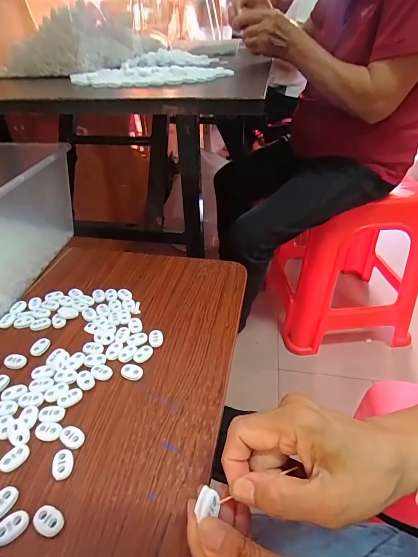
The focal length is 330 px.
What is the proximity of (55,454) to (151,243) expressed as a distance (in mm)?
435

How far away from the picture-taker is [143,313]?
41.1 centimetres

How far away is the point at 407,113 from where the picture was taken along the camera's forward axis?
676 millimetres

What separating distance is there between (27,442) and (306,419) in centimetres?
23.4

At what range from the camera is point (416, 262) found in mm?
878

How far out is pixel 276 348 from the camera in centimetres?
102.1

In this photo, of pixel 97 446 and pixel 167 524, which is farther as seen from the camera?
pixel 97 446

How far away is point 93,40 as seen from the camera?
0.65 m

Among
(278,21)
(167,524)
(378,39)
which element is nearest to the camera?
(167,524)

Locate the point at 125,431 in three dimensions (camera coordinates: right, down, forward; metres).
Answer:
(-0.074, 0.135, 0.294)

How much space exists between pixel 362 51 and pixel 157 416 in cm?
79.3

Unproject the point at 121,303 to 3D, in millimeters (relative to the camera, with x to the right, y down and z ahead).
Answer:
(-110, 32, 419)

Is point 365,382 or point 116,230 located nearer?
point 116,230

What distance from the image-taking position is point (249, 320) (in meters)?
1.14

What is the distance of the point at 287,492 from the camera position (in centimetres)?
20.0

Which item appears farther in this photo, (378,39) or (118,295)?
(378,39)

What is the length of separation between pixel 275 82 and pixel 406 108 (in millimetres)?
1200

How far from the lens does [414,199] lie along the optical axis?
0.81 meters

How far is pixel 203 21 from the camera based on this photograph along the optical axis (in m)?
2.19

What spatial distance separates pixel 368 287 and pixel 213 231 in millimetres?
645

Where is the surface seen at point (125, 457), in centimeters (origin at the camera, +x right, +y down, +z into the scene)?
(-6.9, 14.8, 27.7)

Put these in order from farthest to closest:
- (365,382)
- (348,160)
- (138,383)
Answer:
(365,382), (348,160), (138,383)

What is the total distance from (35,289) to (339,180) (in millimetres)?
618
